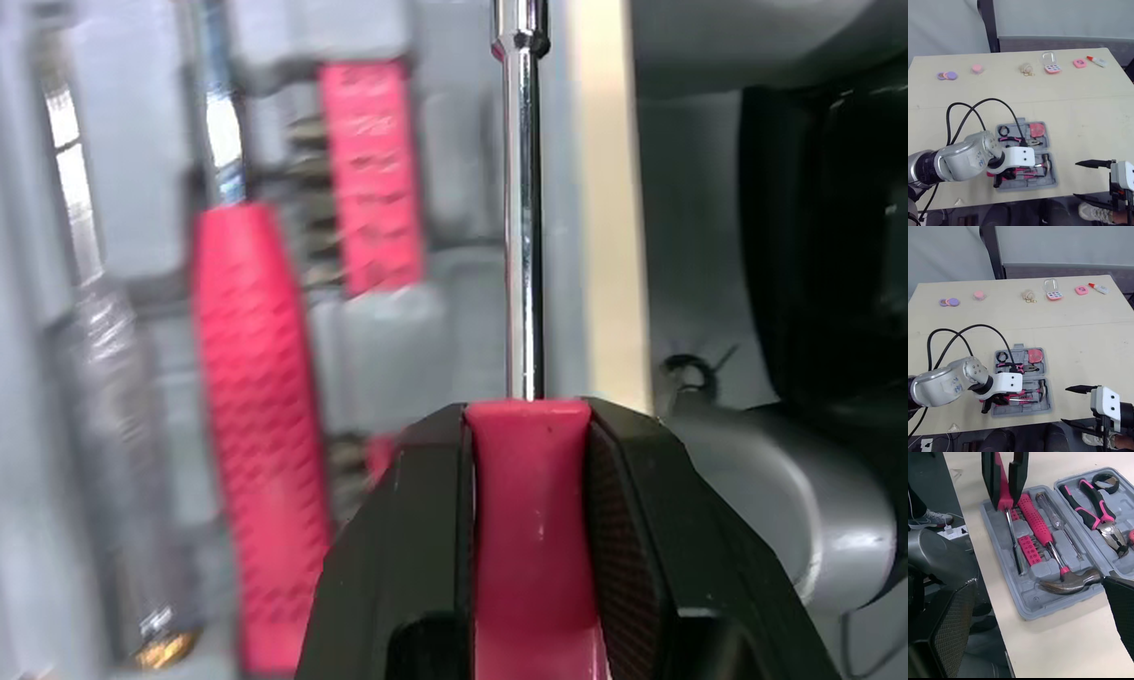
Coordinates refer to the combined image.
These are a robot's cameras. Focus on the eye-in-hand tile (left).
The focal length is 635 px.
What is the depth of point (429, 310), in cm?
13.9
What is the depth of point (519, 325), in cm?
9.4
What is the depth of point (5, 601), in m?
0.134
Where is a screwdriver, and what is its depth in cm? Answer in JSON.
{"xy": [527, 464], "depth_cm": 8.5}
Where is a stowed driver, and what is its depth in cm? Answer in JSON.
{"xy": [261, 382], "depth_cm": 13.4}
